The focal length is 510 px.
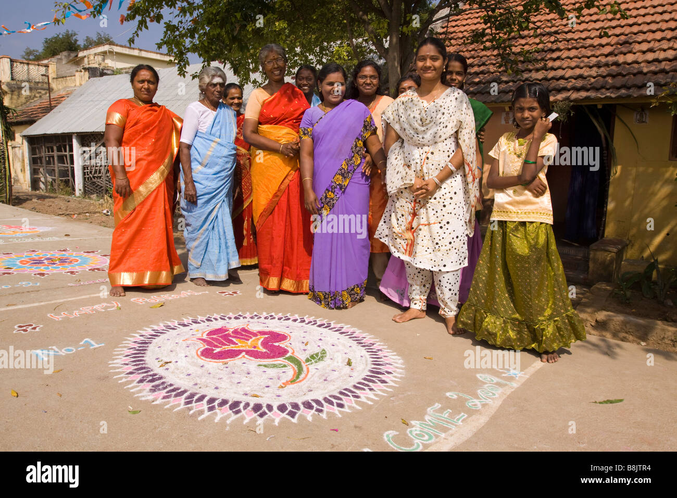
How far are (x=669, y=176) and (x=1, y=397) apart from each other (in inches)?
321

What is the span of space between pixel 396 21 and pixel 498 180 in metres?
3.71

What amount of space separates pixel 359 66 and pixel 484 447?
3.47m

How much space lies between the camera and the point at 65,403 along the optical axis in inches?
104

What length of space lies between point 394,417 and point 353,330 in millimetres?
1384

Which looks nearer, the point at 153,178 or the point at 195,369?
the point at 195,369

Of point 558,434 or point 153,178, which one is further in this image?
point 153,178

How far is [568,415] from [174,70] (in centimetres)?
1983

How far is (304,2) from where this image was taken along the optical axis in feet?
27.3

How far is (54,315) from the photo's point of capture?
4.04 m

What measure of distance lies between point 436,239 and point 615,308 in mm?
1970

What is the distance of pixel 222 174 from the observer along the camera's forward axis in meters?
5.10

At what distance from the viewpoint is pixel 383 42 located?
711cm

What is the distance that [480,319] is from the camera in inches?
145

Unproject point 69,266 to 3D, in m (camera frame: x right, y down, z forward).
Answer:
(-3.09, 0.21, 5.88)

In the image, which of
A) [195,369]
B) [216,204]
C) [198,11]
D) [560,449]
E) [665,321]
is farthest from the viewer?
[198,11]

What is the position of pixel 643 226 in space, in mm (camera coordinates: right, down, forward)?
(4415, -320, 7414)

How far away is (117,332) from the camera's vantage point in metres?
3.71

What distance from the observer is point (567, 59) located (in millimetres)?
8461

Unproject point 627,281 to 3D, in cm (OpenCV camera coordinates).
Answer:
(295, 33, 521)

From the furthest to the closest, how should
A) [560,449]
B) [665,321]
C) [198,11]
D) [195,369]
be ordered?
[198,11] → [665,321] → [195,369] → [560,449]

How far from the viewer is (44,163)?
2177 centimetres

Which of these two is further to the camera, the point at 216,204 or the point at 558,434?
the point at 216,204
